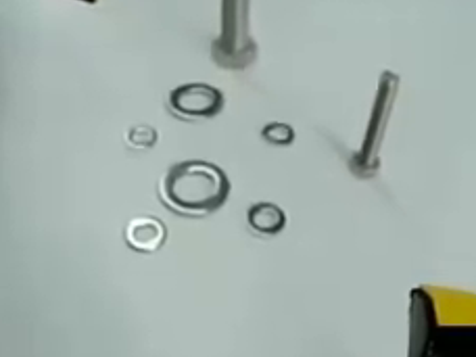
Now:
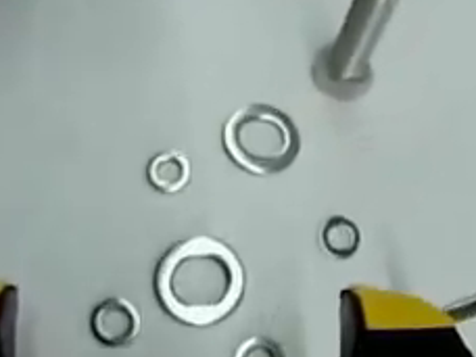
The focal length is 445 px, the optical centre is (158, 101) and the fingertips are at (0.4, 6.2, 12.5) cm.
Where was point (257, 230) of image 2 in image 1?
[217, 148]
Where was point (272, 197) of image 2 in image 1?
[218, 128]
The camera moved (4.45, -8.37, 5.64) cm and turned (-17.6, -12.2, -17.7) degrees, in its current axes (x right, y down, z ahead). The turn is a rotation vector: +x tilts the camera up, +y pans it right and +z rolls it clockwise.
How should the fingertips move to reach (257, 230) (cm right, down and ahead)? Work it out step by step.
Same point in image 1: (217, 148)
Lens distortion: small
Corrected for the turn = (217, 148) rotated by (17.6, 12.2, 17.7) degrees = (321, 43)
Parallax in y = 43 − 230 = -187 px
Pixels from centre = 43 − 101 = -58 px
Depth = (focal length × move down − pixels from centre × move ahead) ÷ parallax = (445 × (-8.37) − (-58) × 5.64) ÷ (-187) = (-3724.65 − (-327.12)) ÷ (-187) = -3397.53 ÷ (-187) = 18.2 cm
Right of the camera ≈ 4.2 cm
Down from the camera ≈ 5.5 cm
Offset = (right, down, depth) − fingertips = (4.2, 5.5, 18.2) − (0.4, 6.2, 12.5) = (3.8, -0.7, 5.7) cm
Between the fingers? no
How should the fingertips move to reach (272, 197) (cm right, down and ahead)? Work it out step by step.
Same point in image 1: (218, 128)
Lens distortion: small
Corrected for the turn = (218, 128) rotated by (17.6, 12.2, 17.7) degrees = (331, 23)
Parallax in y = 23 − 197 = -174 px
Pixels from centre = 23 − 101 = -78 px
Depth = (focal length × move down − pixels from centre × move ahead) ÷ parallax = (445 × (-8.37) − (-78) × 5.64) ÷ (-174) = (-3724.65 − (-439.92)) ÷ (-174) = -3284.73 ÷ (-174) = 18.9 cm
Right of the camera ≈ 5.0 cm
Down from the camera ≈ 4.2 cm
Offset = (right, down, depth) − fingertips = (5.0, 4.2, 18.9) − (0.4, 6.2, 12.5) = (4.6, -2.0, 6.4) cm
Between the fingers? no
